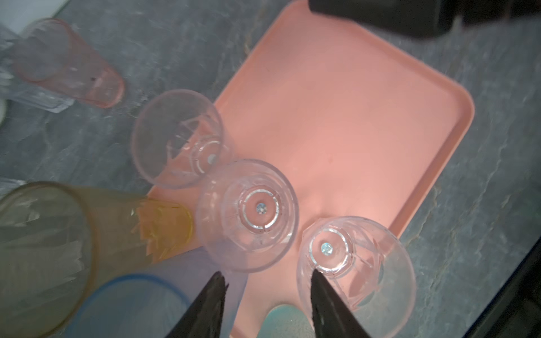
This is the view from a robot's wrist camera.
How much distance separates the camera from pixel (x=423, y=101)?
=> Approx. 0.238 m
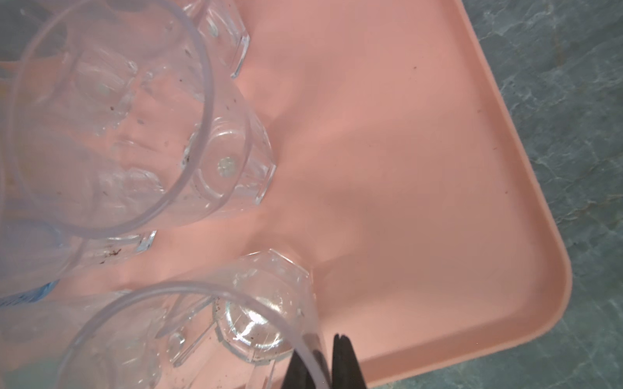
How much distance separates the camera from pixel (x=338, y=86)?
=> Approx. 0.172 m
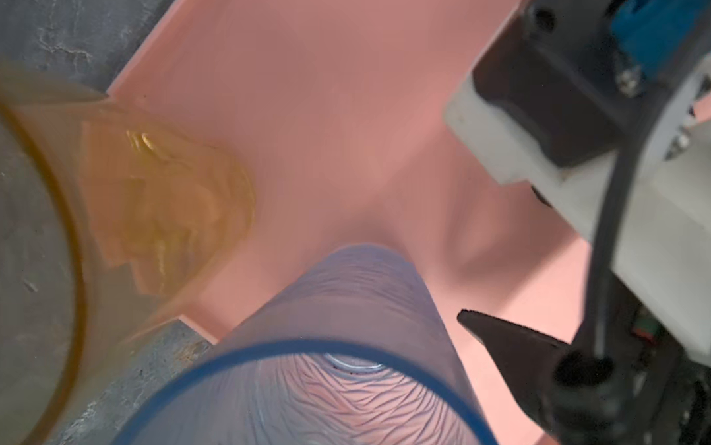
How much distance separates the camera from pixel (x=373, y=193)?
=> Approx. 0.219 m
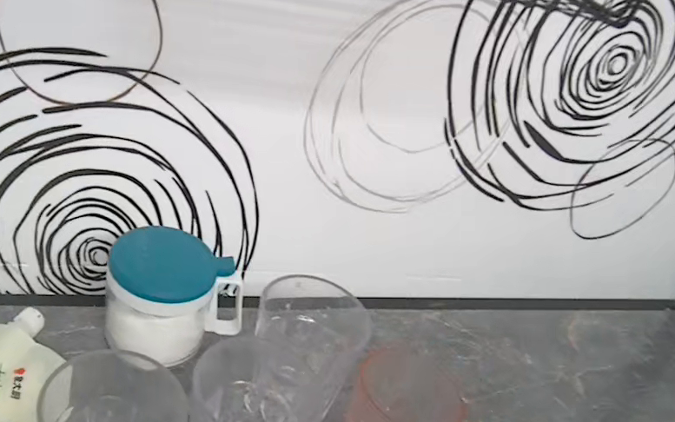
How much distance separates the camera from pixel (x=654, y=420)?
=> Approx. 0.594 m
